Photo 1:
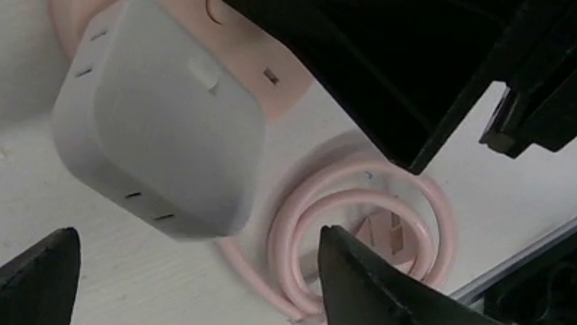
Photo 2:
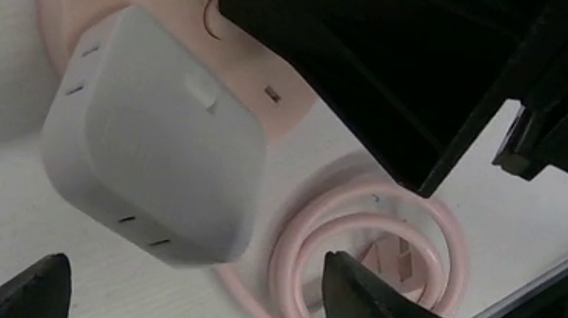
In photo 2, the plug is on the left.
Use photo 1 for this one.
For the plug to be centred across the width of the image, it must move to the right.
